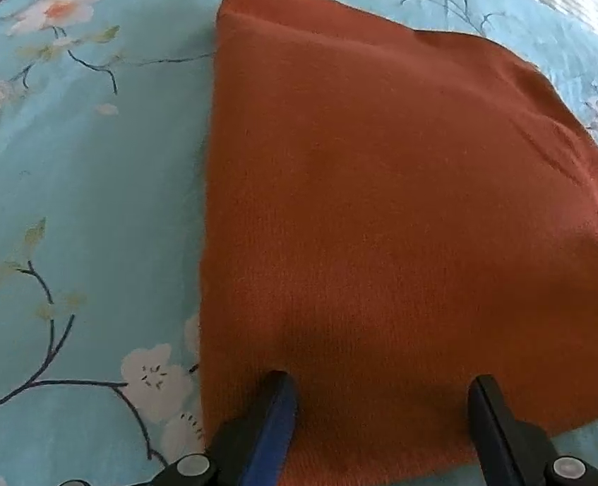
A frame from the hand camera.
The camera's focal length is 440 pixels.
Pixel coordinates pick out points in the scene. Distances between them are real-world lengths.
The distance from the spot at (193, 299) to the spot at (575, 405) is one hundred forty-seven millimetres.
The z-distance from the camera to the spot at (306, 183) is one hundred sixty-two millimetres.
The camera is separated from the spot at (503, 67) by two hundred seventy-one millimetres.
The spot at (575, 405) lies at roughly one hundred twenty-seven millimetres from the camera.
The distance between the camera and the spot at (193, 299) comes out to one hundred fifty-nine millimetres.
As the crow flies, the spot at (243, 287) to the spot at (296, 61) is one hundred thirty-eight millimetres.
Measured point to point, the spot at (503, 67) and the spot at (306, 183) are two hundred seven millimetres apart.
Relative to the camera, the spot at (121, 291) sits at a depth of one hundred fifty-seven millimetres.
